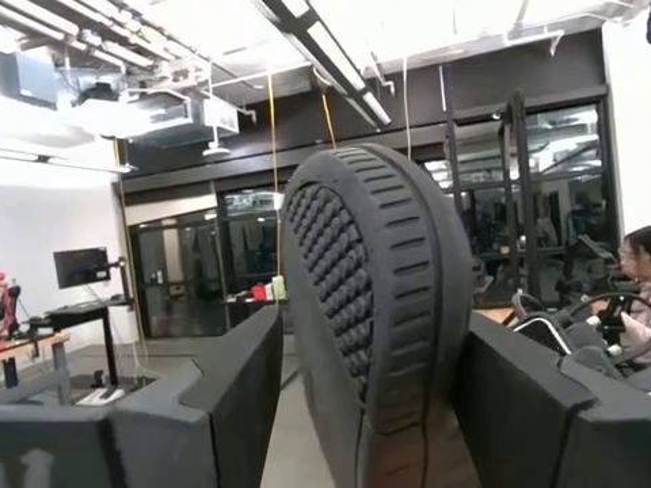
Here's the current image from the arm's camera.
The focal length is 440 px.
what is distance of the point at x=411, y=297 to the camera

0.08 metres, roughly.

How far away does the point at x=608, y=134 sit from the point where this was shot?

The depth is 3.84 metres.

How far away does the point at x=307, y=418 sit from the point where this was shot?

The depth is 3.21 metres.

